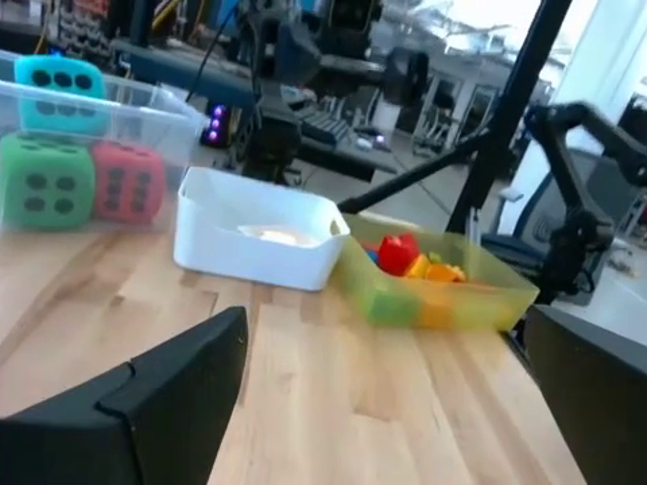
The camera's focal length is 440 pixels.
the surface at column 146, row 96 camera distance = 610 mm
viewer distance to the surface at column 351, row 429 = 338 mm
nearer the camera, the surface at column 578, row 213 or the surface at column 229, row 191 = the surface at column 229, row 191
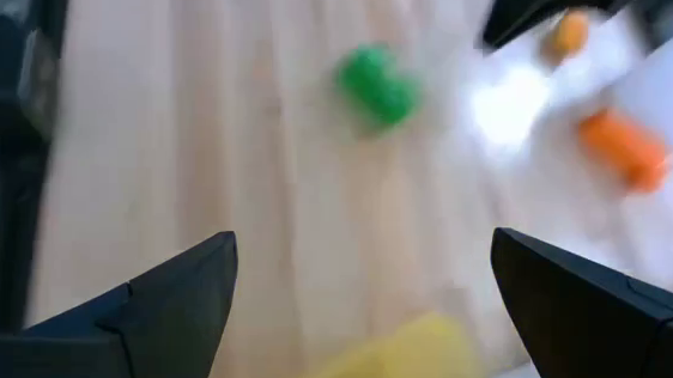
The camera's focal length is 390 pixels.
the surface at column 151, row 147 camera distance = 242 mm
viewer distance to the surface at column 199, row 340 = 82 mm
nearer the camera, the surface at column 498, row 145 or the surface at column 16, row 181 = the surface at column 16, row 181
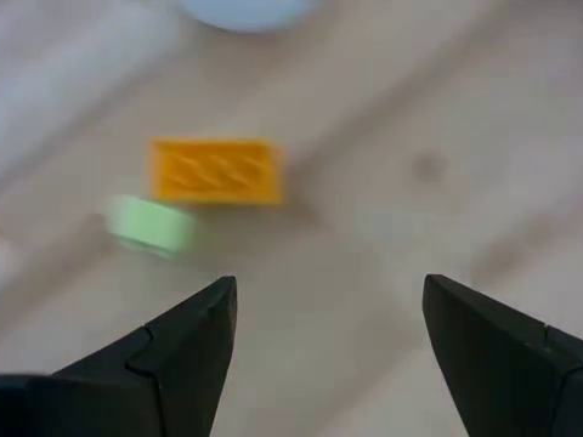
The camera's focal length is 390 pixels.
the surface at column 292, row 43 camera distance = 233 mm
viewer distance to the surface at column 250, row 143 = 203 mm
